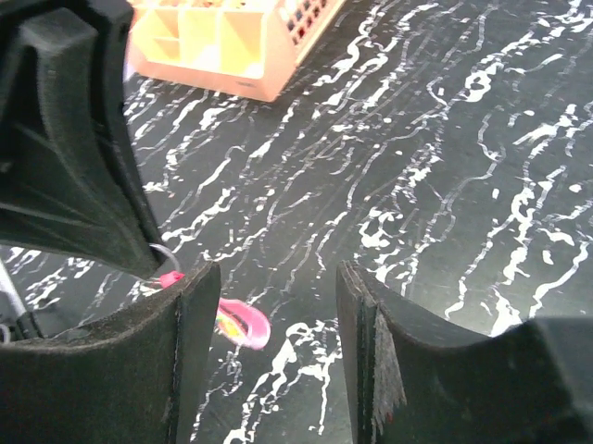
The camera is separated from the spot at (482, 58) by 40 cm.
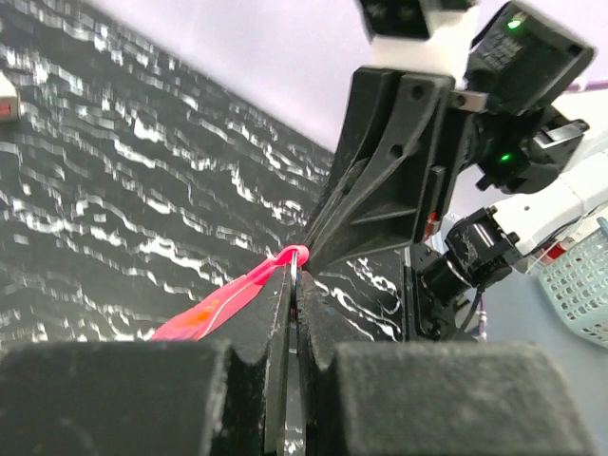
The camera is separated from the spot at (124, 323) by 31 cm.
